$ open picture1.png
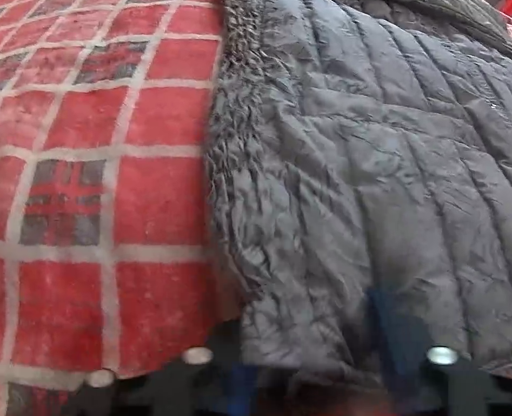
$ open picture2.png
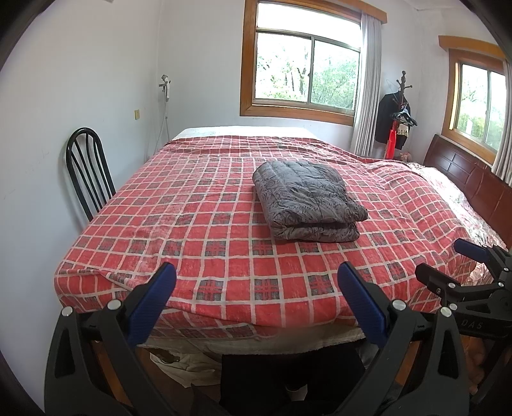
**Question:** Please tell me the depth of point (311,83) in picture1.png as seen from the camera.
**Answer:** about 16.7 cm

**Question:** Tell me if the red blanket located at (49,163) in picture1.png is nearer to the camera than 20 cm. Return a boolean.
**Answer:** true

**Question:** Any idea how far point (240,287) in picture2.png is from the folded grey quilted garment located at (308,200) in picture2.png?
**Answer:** about 20.2 cm

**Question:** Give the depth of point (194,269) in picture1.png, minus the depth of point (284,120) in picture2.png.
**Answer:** -197.9 cm

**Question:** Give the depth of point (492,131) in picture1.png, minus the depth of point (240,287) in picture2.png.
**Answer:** -10.8 cm

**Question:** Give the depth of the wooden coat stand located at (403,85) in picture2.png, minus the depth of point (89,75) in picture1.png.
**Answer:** 142.2 cm

